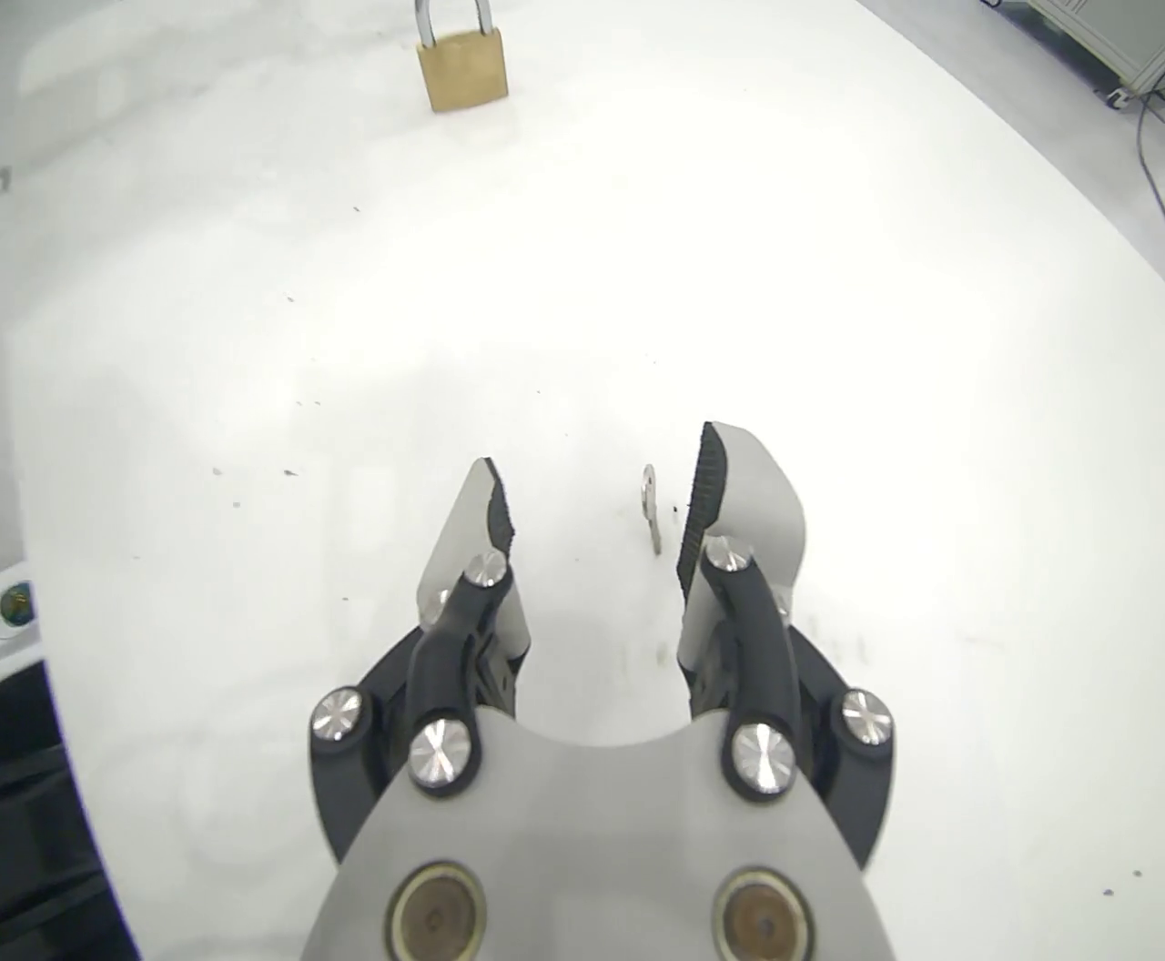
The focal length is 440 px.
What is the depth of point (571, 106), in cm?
24.0
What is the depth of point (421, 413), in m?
0.168
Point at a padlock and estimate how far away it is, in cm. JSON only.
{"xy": [462, 66], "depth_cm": 21.8}
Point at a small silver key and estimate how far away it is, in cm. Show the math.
Pixel: (649, 506)
Endpoints: (646, 465), (653, 551)
Span in the image = sqrt((653 - 646)^2 + (551 - 465)^2) = 86 px
Actual span ≈ 3.1 cm
Distance = focal length * actual span / span in the image = 440 * 3.1 / 86 = 15.9 cm
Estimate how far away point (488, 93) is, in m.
0.233
